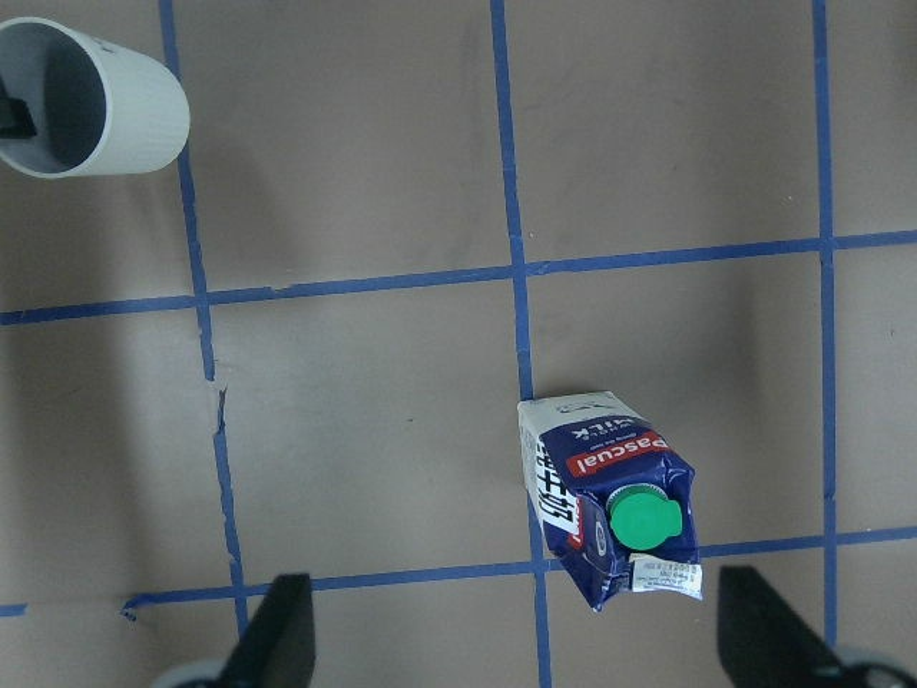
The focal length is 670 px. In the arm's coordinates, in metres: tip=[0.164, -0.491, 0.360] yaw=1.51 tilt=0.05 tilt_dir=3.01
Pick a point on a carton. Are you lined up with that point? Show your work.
Carton: pixel (609, 495)
Where the gripper would land: (476, 390)
Error right in the picture: about 0.064 m
Error up in the picture: about -0.033 m
Picture right, in the arm's axes = (cos(yaw), sin(yaw)) = (cos(1.51), sin(1.51)) = (0.061, 0.998)
Picture up, in the arm's axes = (-sin(yaw), cos(yaw)) = (-0.998, 0.061)
Move = error right * picture right + error up * picture up = 0.064 * (0.061, 0.998) + (-0.033) * (-0.998, 0.061) = (0.037, 0.062) m
Goal = tip + move = (0.164, -0.491) + (0.037, 0.062) = (0.201, -0.429) m
Length of the move = sqrt(0.037^2 + 0.062^2) = 0.072 m
Lined up (within 0.02 m)? 0.072 >= 0.02, so no
